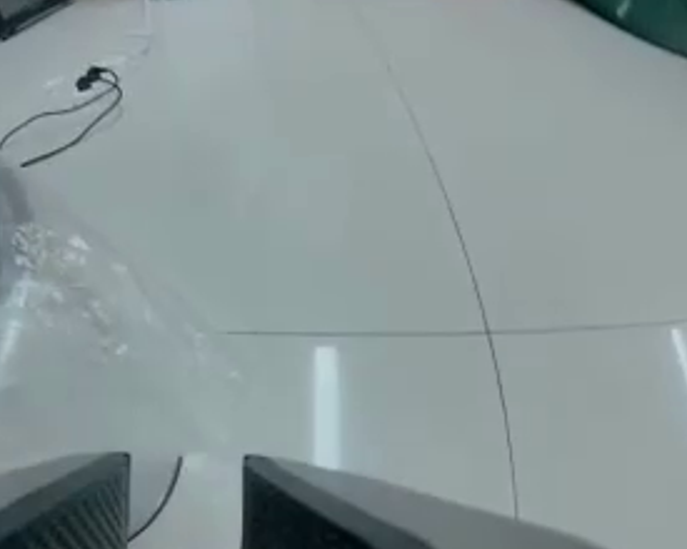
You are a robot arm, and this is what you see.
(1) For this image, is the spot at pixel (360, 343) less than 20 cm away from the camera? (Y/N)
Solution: N
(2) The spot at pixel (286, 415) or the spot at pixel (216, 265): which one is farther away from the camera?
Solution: The spot at pixel (216, 265), I'd say.
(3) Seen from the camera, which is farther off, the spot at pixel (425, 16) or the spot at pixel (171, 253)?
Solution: The spot at pixel (425, 16) is further.
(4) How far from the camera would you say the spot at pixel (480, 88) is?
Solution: It's roughly 77.9 cm from the lens.
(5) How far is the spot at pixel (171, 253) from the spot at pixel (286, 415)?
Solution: Around 26.0 cm, point to point.
